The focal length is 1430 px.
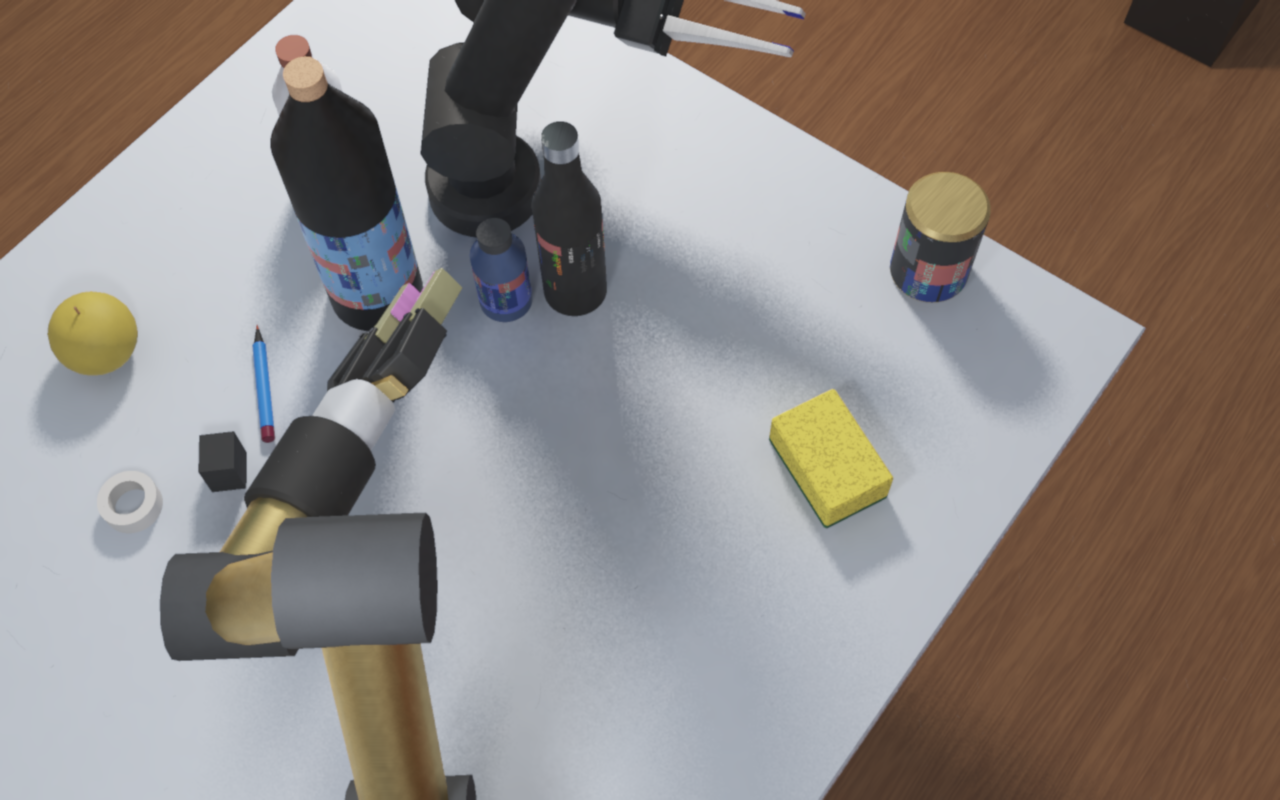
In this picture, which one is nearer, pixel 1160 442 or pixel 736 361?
pixel 736 361

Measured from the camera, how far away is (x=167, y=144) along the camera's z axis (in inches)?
56.43

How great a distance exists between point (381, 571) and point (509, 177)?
672 millimetres

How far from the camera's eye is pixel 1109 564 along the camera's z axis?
1902 mm

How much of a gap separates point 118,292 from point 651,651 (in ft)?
2.014

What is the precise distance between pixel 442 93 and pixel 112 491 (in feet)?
1.474

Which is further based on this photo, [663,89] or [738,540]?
[663,89]

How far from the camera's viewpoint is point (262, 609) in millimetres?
839

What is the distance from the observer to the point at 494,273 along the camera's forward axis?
1.262 m

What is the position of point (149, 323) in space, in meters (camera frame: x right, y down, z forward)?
(-0.458, -0.071, 1.338)

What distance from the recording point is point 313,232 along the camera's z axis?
1.196m

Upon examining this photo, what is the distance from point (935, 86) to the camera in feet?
7.470

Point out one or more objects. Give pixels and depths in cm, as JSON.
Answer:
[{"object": "block", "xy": [222, 461], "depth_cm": 122.4}, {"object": "marker", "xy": [263, 388], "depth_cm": 129.0}]

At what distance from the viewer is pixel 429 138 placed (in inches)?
49.29

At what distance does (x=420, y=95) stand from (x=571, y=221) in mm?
342

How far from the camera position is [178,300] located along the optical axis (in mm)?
1349

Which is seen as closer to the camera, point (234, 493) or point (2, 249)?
point (234, 493)

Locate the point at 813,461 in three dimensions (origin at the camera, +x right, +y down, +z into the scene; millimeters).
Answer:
(147, 52, 1217)
